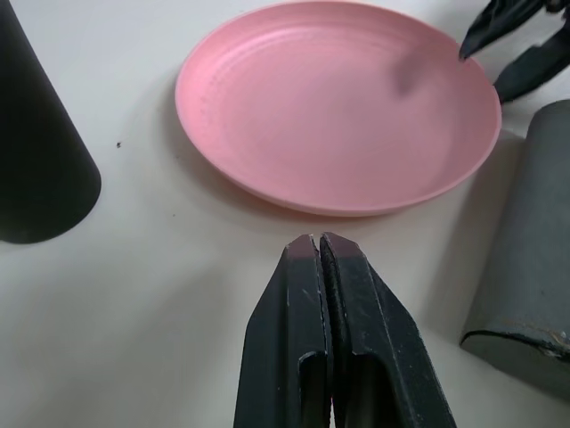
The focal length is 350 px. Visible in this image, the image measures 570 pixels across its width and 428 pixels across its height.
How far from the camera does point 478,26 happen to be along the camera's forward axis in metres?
0.218

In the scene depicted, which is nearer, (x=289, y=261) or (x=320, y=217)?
(x=289, y=261)

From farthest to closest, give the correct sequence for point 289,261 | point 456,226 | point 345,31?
point 345,31
point 456,226
point 289,261

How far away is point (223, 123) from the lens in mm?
223

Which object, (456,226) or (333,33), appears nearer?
(456,226)

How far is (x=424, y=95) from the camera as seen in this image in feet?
0.791

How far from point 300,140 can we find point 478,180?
0.107 meters

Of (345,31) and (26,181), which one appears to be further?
(345,31)

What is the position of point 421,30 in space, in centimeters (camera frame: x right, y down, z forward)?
(9.6, -13.0, 24.7)

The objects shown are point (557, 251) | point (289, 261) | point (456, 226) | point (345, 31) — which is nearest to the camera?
point (289, 261)

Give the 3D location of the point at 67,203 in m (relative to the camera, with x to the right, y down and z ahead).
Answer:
(-0.108, -0.006, 0.173)

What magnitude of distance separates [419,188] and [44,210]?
191mm

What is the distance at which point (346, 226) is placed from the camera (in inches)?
7.27

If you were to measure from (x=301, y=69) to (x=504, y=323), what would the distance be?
0.211 metres

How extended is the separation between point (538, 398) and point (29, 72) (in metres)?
0.238

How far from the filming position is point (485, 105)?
21.0cm

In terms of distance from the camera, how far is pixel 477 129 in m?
0.206

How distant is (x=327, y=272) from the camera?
0.250 ft

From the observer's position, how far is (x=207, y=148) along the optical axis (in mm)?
201

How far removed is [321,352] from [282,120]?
0.631 ft

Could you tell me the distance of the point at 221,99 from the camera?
23.5 centimetres

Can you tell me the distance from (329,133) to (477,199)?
95mm

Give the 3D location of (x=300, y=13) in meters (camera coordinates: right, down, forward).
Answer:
(0.011, -0.152, 0.265)
